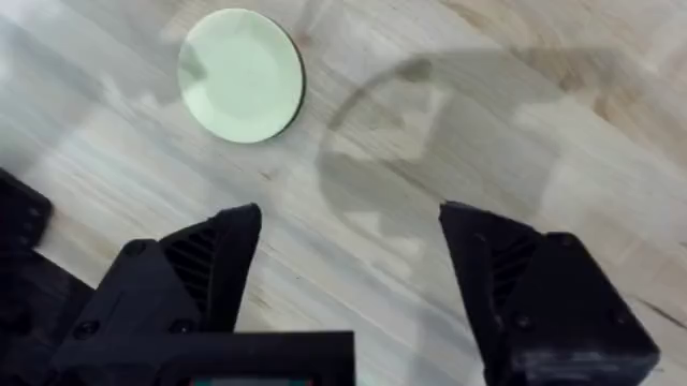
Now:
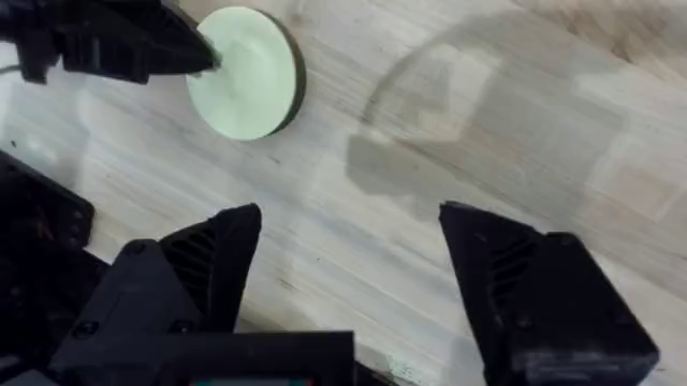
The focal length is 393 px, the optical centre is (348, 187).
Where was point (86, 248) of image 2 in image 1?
[37, 249]
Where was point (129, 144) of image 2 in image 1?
[105, 142]
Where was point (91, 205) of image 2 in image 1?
[51, 203]
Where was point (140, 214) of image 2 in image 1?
[107, 218]
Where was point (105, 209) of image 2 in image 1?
[67, 210]
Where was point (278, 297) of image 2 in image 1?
[249, 314]
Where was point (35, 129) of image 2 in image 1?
out of view
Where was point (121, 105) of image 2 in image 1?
[103, 102]
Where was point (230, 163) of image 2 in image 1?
[215, 173]
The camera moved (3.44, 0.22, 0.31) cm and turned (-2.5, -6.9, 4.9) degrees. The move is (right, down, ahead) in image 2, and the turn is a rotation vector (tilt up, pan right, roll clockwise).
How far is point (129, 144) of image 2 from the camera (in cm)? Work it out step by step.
Same point in image 1: (105, 142)
Lens distortion: small
Without the rotation = (105, 142) rotated by (2.5, 6.9, -4.9) degrees = (162, 146)
Parallax in x = 162 - 129 = 33 px
Pixels from centre = 162 - 348 = -186 px
Depth = (focal length * move right - pixels from centre * move ahead) / parallax = (393 * 3.44 - (-186) * 0.31) / 33 = (1351.92 - (-57.66)) / 33 = 1409.58 / 33 = 42.7 cm
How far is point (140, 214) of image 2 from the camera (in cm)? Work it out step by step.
Same point in image 1: (107, 218)
Lens distortion: small
Without the rotation = (107, 218) rotated by (2.5, 6.9, -4.9) degrees = (171, 217)
Parallax in x = 171 - 140 = 31 px
Pixels from centre = 171 - 348 = -177 px
Depth = (focal length * move right - pixels from centre * move ahead) / parallax = (393 * 3.44 - (-177) * 0.31) / 31 = (1351.92 - (-54.87)) / 31 = 1406.79 / 31 = 45.4 cm
